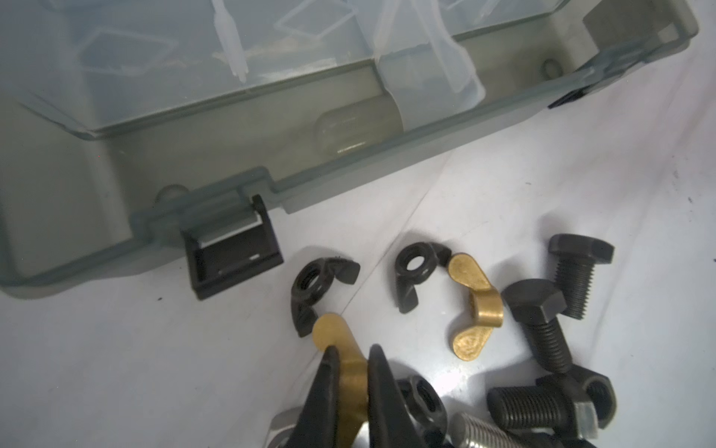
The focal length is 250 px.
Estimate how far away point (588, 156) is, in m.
0.167
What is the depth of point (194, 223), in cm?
7.7
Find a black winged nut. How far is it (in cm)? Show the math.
Location: (310, 287)
Opposite edges: (292, 317), (343, 258)
Size in pixels = √((343 − 292)² + (317 − 258)²) = 78 px
Real size ≈ 3.3 cm
Distance = focal length × real size ÷ size in pixels = 250 × 3.3 ÷ 78 = 10.6 cm
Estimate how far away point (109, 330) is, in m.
0.105
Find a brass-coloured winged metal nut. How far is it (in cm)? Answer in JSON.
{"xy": [333, 329], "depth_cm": 9.9}
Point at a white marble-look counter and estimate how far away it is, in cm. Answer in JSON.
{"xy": [116, 368], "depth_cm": 10.4}
